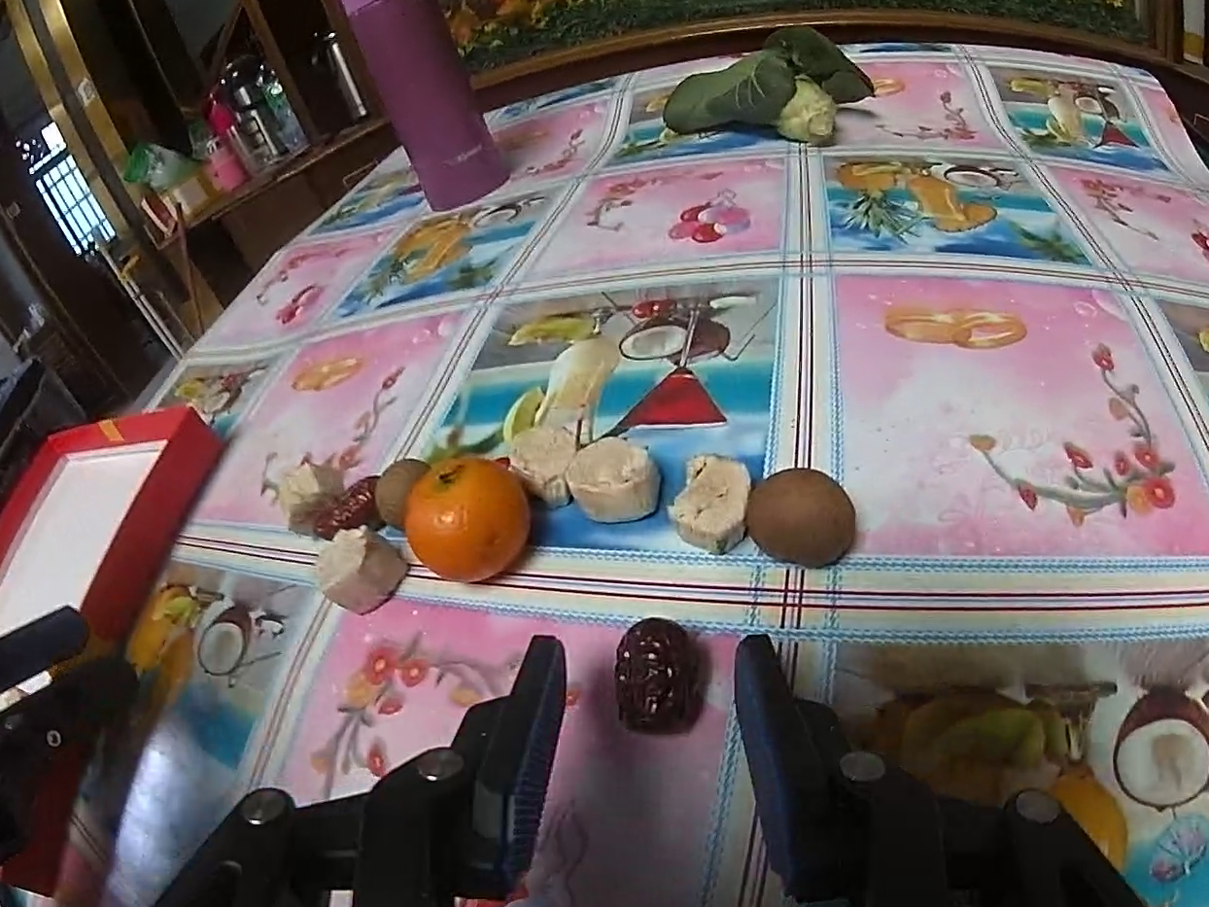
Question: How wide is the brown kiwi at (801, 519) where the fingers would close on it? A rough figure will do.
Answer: 3 cm

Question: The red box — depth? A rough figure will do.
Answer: 22 cm

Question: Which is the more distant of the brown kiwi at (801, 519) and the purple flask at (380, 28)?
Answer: The purple flask

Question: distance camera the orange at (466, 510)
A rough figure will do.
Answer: 15 cm

